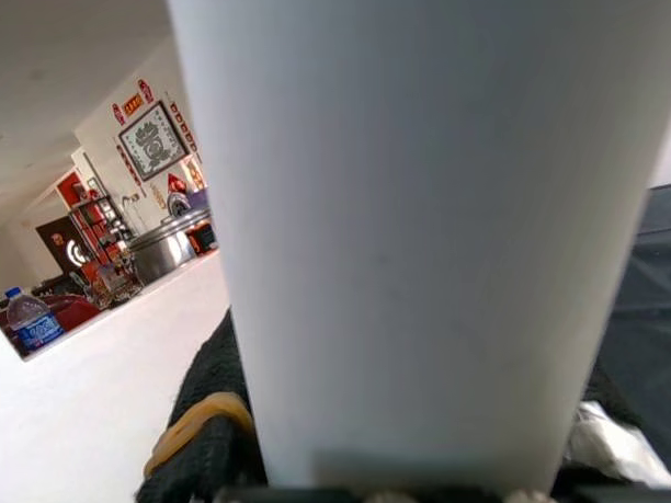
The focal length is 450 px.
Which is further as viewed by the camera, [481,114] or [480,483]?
[480,483]

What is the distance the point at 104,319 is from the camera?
926 mm

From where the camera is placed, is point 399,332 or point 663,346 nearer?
point 399,332

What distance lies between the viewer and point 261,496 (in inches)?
1.98

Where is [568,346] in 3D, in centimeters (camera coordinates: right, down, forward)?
(3.0, 1.2, 5.6)

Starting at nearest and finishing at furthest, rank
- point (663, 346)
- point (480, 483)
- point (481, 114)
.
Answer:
point (481, 114), point (480, 483), point (663, 346)

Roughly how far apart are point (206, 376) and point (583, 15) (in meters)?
0.072

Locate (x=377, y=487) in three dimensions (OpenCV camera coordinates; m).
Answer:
(0.006, 0.034, 0.064)

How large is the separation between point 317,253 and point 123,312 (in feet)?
3.359

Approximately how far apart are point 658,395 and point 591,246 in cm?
40.8

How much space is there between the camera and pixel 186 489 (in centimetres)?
6.0

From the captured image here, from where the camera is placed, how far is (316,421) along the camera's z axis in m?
0.062

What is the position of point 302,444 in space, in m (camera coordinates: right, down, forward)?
(-0.005, 0.029, 0.065)

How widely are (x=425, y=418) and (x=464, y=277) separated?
2.1cm

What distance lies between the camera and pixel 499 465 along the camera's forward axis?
62mm

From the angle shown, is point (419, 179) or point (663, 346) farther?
point (663, 346)

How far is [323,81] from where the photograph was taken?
0.141 ft

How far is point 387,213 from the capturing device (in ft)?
0.153

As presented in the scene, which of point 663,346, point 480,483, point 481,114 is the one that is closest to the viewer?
point 481,114

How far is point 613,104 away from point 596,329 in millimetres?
31

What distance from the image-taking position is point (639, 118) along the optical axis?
44mm

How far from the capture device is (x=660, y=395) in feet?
1.175

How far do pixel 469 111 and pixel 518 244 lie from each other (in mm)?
16
